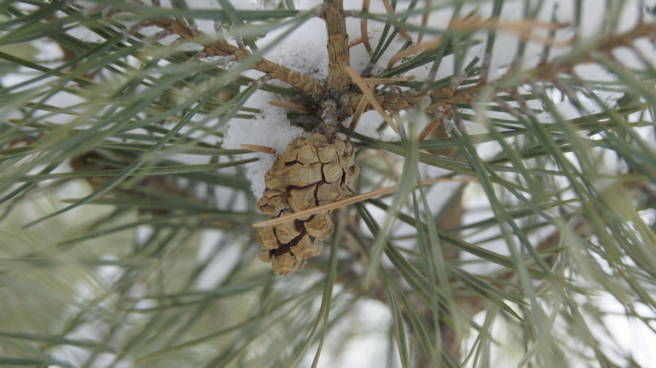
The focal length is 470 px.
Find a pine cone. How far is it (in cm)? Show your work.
Position in the image: (302, 191)
Endpoints: (275, 272), (332, 133)
Size in pixels = √((332 − 275)² + (272 − 133)²) = 150 px
Real size ≈ 4.8 cm
Depth = focal length × real size ÷ size in pixels = 470 × 4.8 ÷ 150 = 15.0 cm
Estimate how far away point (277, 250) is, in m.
0.16
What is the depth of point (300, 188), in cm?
14.9
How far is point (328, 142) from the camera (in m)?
0.15
